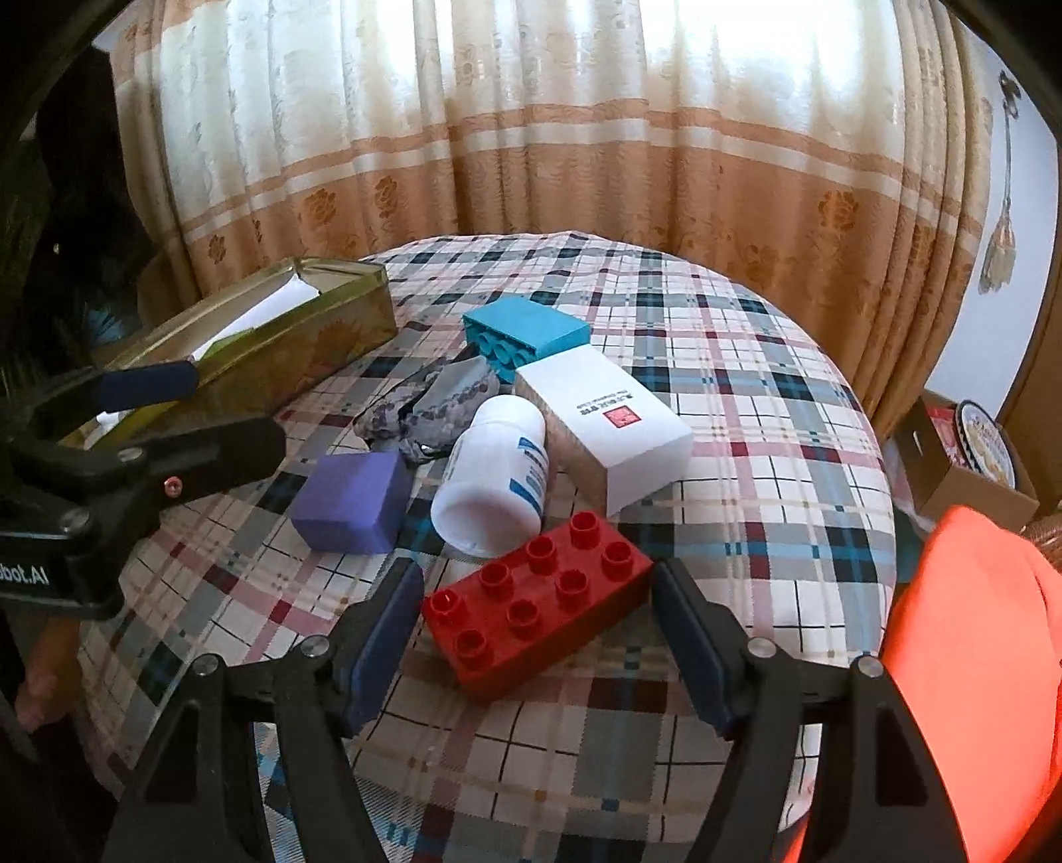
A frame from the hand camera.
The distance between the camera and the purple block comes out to 0.138 m.
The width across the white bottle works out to 0.033 m.
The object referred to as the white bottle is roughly 0.061 m long.
